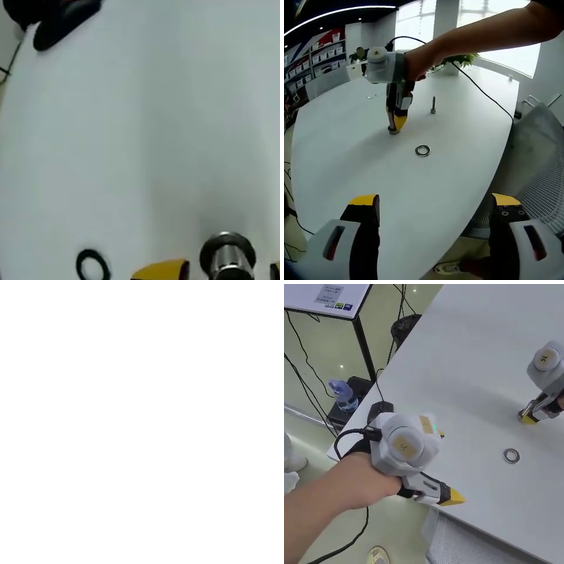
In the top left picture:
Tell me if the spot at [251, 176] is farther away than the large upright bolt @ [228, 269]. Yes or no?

yes

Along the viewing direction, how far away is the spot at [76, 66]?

about 23.7 cm

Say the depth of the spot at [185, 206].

about 14.6 cm

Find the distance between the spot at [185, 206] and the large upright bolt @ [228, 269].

about 7.8 cm

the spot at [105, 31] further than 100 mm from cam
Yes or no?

yes

